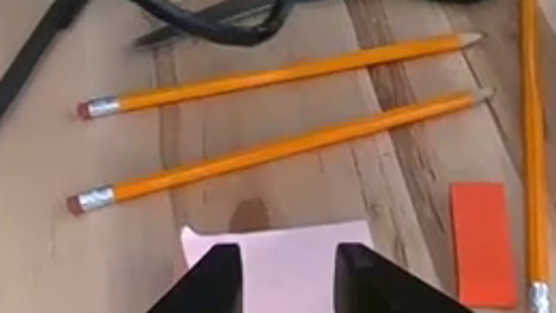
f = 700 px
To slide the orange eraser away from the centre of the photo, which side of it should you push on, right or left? left
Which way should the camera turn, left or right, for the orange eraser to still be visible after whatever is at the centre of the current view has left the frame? right
